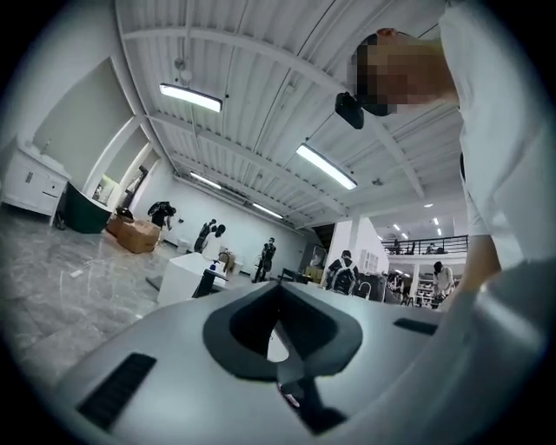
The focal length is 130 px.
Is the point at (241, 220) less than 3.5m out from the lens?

no

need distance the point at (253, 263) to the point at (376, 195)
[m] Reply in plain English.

4.58m

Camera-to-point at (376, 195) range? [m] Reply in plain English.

Approximately 2.49m.

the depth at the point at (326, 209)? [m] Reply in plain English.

3.90m or so.

